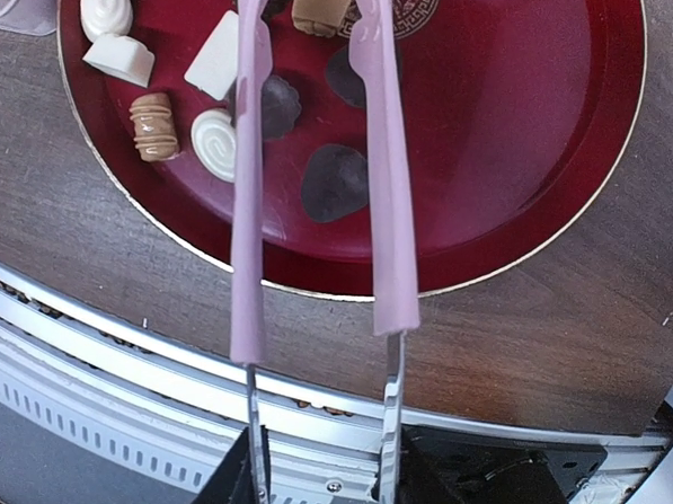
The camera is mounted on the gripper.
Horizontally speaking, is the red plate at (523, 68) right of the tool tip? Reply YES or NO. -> YES
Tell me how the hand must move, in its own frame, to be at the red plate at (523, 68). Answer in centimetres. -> 10.3 right, then 10.1 up, then 12.1 forward
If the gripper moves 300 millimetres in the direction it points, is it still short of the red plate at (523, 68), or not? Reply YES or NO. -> NO
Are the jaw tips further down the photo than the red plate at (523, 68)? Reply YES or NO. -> YES
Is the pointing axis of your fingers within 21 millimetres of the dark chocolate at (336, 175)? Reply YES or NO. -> NO
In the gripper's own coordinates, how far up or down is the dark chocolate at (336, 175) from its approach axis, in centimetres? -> 4.7 up
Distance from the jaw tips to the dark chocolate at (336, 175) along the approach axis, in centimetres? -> 9.1
